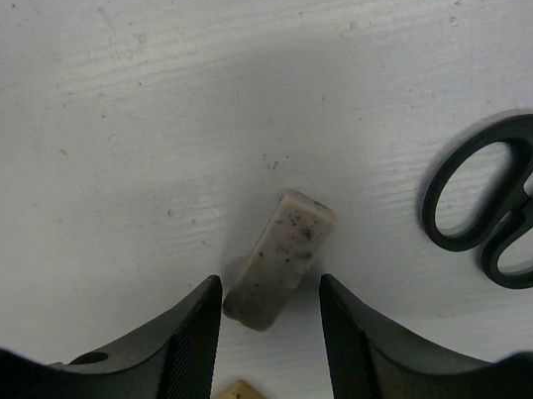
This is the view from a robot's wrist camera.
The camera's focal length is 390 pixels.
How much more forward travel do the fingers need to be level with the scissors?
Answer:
Still 0.019 m.
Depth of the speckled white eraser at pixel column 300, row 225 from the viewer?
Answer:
I'd say 0.133 m.
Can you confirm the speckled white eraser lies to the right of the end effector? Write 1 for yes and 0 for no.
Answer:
1
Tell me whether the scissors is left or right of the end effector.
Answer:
Right, judging by the image.
